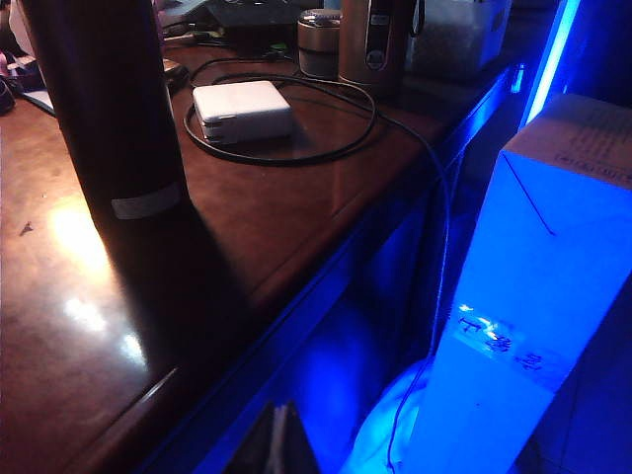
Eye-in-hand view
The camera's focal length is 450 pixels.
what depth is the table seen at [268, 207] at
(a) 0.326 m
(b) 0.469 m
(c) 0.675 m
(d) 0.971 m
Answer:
a
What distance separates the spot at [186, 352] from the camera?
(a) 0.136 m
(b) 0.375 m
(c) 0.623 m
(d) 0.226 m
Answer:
d
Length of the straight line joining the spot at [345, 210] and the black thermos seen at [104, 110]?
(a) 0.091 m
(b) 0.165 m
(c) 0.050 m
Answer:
b
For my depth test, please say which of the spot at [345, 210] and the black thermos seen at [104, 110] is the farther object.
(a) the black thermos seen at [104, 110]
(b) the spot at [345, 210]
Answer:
b
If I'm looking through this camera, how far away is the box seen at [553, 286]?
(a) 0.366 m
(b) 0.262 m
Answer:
a
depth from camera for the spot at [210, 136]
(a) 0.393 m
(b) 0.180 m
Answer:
a
